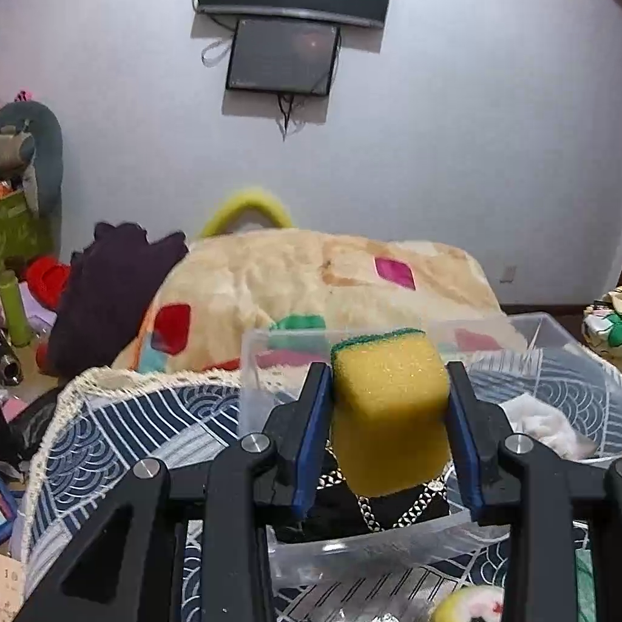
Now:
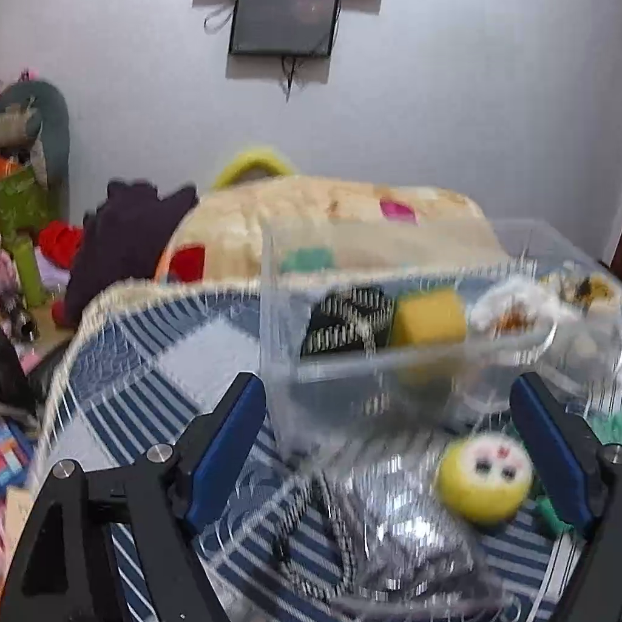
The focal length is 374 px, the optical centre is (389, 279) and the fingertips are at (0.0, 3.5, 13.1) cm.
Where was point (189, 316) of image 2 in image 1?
[167, 410]
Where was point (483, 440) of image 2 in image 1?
[481, 594]
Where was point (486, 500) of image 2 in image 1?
out of view
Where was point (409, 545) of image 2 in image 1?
out of view
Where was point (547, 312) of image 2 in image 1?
[560, 444]
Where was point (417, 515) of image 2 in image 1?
out of view
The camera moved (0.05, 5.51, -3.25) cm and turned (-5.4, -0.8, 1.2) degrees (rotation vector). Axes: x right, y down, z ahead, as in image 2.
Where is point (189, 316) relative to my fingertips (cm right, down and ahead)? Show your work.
In image 1: (167, 410)
Lens distortion: too large to triangulate
Estimated depth ≈ 29.1 cm
Right of the camera ≈ -17.4 cm
Down from the camera ≈ 3.2 cm
Offset = (right, down, depth) - fingertips = (-17.4, 3.2, 29.1) - (0.0, 3.5, 13.1) = (-17.4, -0.3, 16.0) cm
Between the fingers? no
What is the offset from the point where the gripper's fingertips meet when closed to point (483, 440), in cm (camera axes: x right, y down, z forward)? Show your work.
In image 1: (481, 594)
Lens distortion: too large to triangulate
Estimated depth ≈ 17.4 cm
Right of the camera ≈ 4.8 cm
Down from the camera ≈ 8.2 cm
Offset = (right, down, depth) - fingertips = (4.8, 8.2, 17.4) - (0.0, 3.5, 13.1) = (4.8, 4.7, 4.3) cm
Between the fingers? no
